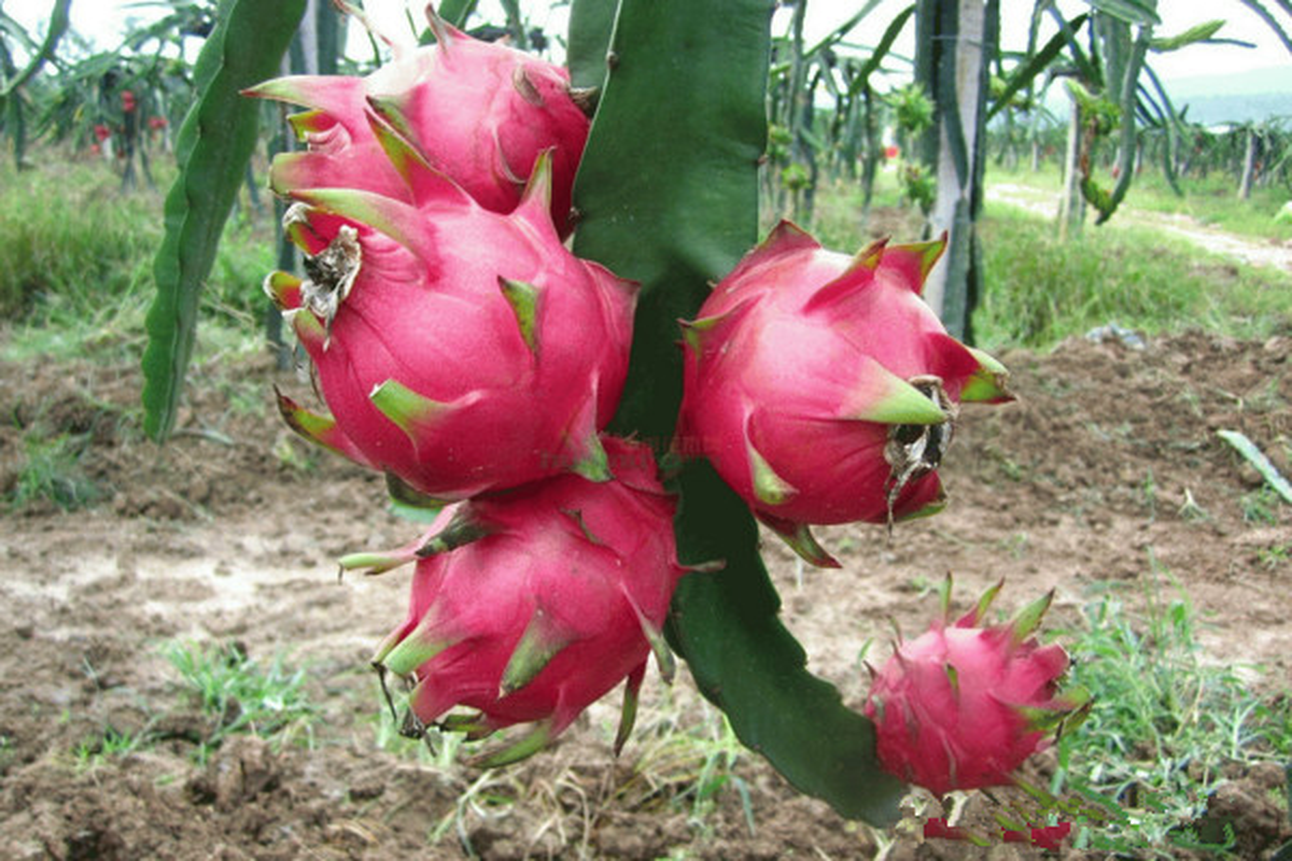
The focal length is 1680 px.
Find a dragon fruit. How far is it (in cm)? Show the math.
Pixel: (451, 332)
Endpoints: (274, 181), (606, 474)
Size in the image = √((606 − 274)² + (474 − 181)²) = 443 px
Real size ≈ 13.5 cm
Depth = focal length × real size ÷ size in the image = 1680 × 13.5 ÷ 443 = 51.2 cm
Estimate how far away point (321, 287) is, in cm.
51.2
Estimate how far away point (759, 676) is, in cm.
60.6
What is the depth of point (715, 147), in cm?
57.1
